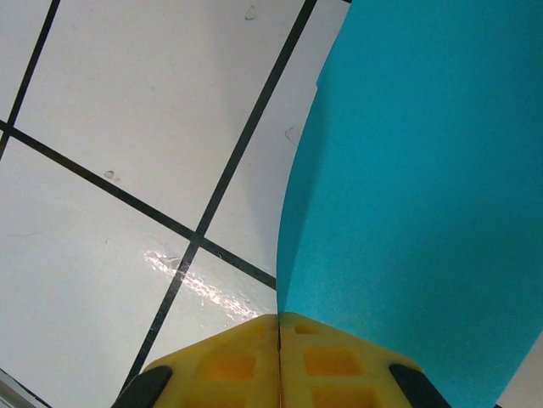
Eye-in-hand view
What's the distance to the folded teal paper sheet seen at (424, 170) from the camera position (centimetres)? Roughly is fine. 11
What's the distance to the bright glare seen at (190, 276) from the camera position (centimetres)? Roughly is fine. 13
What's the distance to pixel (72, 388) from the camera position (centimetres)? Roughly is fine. 14
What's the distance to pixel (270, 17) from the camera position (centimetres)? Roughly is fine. 12
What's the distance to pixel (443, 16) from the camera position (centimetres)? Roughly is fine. 10
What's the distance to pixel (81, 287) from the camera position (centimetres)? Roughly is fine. 14
